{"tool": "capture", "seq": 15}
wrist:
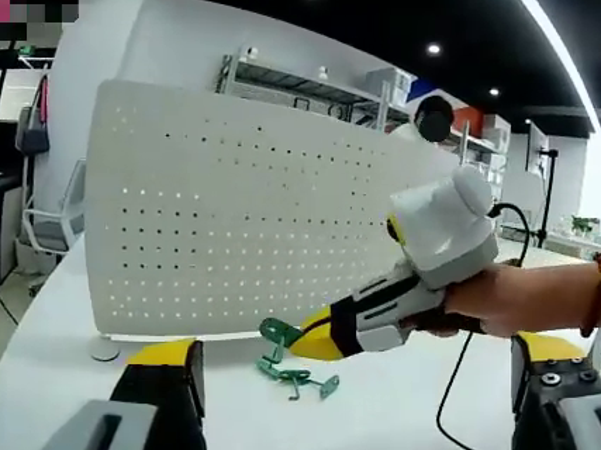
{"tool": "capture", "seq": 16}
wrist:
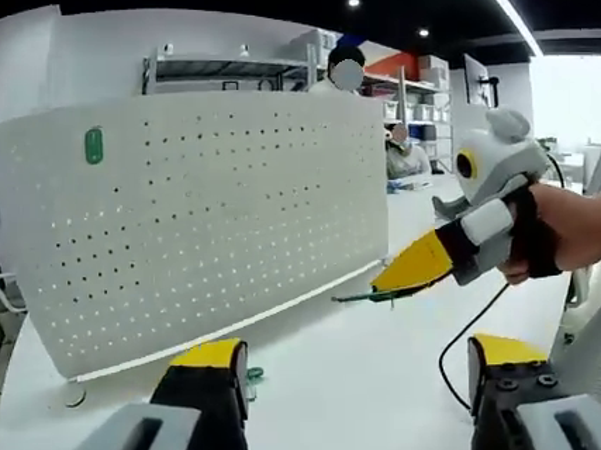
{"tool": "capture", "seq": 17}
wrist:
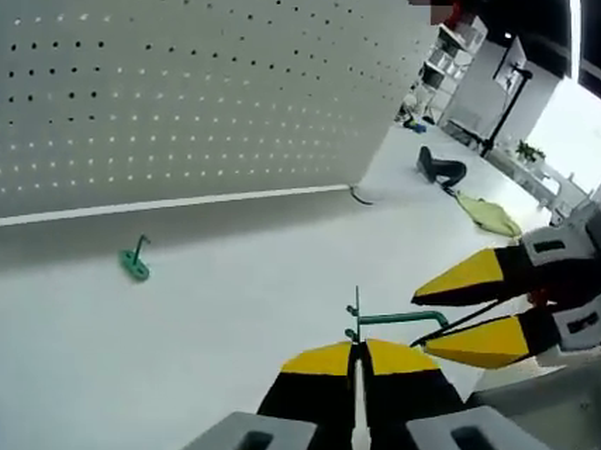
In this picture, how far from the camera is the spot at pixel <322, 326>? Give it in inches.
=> 12.8 in
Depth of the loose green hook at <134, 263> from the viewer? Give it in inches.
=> 11.2 in
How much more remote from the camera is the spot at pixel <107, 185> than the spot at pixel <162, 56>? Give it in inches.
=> 2.4 in
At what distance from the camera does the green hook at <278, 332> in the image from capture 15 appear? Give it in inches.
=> 9.5 in
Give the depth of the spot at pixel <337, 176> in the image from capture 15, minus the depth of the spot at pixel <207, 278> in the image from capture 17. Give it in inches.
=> 6.3 in
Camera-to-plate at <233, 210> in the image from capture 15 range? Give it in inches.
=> 16.6 in
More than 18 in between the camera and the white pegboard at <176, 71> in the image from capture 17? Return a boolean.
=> false
